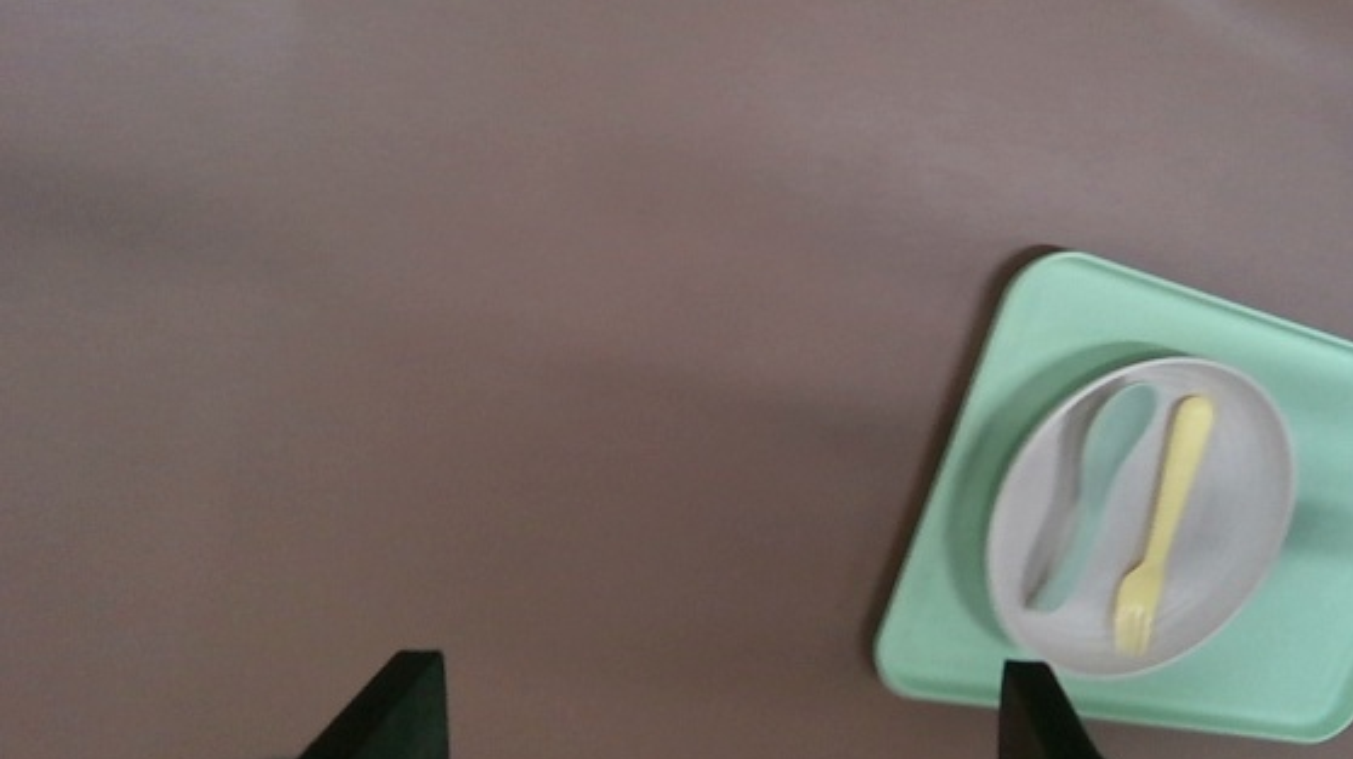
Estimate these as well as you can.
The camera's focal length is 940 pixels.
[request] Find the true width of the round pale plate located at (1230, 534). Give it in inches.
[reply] About 7.9 inches.
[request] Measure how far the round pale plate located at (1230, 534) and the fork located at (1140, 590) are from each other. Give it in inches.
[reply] About 2.6 inches.
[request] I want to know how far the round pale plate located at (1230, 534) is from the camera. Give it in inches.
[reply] About 22.1 inches.
